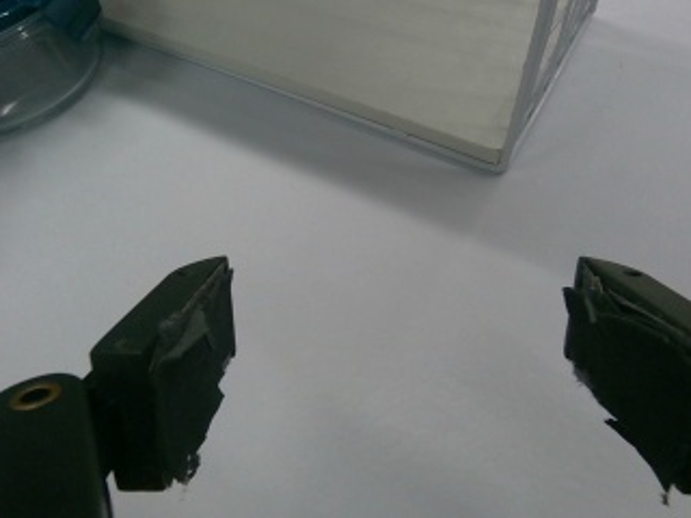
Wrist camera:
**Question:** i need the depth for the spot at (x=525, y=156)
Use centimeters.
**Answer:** Approx. 24.6cm.

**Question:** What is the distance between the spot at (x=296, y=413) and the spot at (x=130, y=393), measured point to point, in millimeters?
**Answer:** Approx. 131mm.

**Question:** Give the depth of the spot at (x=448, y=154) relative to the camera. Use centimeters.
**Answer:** Approx. 24.9cm.

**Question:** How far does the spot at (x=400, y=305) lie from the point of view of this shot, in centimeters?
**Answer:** Approx. 21.0cm.

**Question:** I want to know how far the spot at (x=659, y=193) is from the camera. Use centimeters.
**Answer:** Approx. 22.7cm.

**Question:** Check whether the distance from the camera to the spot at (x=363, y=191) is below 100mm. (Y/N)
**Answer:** N.

